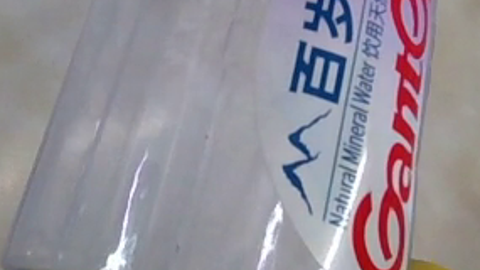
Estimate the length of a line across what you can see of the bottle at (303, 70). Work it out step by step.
Real size ≈ 4.4 cm
Opposite edges: (80, 41), (426, 86)
Size in pixels = √((426 - 80)² + (86 - 41)²) = 349 px
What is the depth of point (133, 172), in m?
0.074
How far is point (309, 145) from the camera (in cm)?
7.5
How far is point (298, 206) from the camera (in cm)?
7.3
